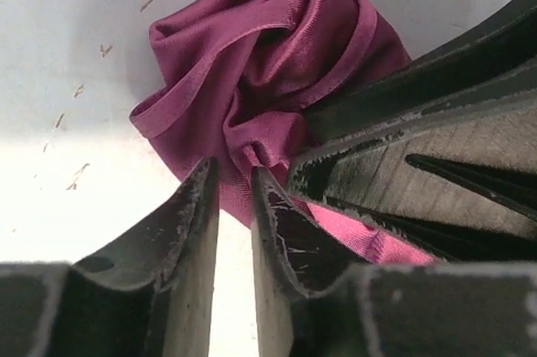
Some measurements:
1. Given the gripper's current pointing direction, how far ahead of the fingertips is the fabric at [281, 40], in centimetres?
3.1 cm
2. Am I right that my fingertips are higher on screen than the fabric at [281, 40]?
no
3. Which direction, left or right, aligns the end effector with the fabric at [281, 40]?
right
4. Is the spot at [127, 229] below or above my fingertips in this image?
below
